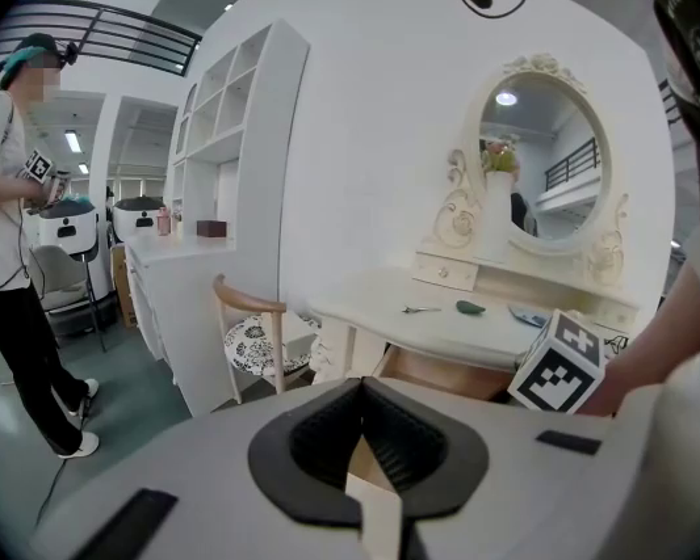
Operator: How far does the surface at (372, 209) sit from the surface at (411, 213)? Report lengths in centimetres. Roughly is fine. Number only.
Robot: 15
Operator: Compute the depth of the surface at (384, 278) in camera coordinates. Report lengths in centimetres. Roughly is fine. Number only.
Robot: 51
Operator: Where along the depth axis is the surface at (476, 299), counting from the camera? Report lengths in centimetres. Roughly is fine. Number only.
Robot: 41
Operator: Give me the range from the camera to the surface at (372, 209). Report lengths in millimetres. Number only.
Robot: 698
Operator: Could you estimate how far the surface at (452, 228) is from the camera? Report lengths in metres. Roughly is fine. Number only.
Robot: 0.55
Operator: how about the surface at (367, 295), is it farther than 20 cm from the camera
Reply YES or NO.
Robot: YES
